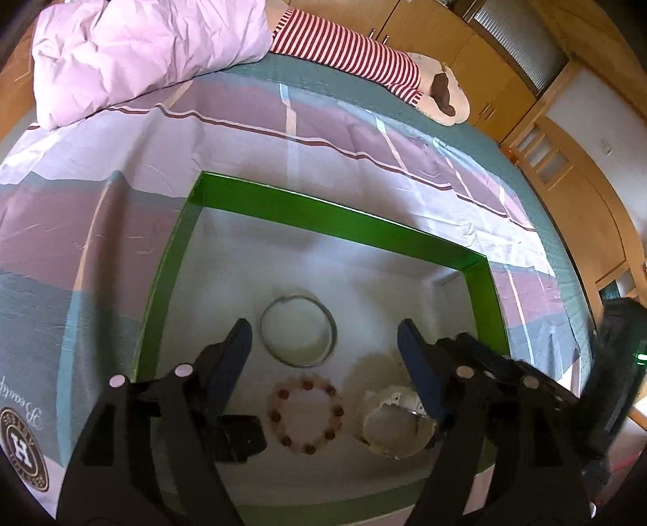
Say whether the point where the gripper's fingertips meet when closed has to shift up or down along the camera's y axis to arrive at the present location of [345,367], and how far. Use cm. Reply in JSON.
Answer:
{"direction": "down", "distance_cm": 5.5}

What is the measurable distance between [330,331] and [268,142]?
0.809ft

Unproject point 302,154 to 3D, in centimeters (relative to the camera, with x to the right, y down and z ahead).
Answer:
(-2.8, -13.6, 30.8)

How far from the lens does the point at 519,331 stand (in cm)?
30.6

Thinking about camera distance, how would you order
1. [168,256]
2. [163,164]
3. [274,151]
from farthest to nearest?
[274,151], [163,164], [168,256]

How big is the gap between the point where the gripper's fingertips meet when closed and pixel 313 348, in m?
0.07

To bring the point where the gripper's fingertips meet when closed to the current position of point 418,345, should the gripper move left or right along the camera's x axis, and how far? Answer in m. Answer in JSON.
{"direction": "right", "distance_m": 0.039}

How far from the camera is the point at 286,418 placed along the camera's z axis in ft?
0.49

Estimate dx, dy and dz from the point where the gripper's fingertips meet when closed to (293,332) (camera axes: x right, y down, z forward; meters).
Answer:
(-0.023, 0.024, 0.057)

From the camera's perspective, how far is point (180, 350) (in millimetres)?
146

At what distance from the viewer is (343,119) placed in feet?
1.35

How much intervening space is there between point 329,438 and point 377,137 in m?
0.46

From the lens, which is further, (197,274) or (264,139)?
(264,139)

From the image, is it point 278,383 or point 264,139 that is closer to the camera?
point 278,383

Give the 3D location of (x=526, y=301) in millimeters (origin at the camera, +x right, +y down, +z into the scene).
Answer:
(400, 86, 363)

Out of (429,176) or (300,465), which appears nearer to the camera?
(300,465)

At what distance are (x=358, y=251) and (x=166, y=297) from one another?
6.11 inches

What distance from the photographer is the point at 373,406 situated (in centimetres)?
15.9

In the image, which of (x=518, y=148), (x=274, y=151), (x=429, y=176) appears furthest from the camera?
(x=518, y=148)

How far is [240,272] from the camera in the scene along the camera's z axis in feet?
0.64

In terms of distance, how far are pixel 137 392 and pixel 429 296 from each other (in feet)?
0.89

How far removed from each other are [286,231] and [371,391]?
0.15m

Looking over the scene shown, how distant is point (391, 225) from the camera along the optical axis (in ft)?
0.62

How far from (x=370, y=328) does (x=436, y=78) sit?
88.0 cm

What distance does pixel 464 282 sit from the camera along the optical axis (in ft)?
0.81

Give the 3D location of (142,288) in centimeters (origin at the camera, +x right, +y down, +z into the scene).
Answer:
(-14.1, 2.4, 15.6)

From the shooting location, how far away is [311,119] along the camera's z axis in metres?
0.37
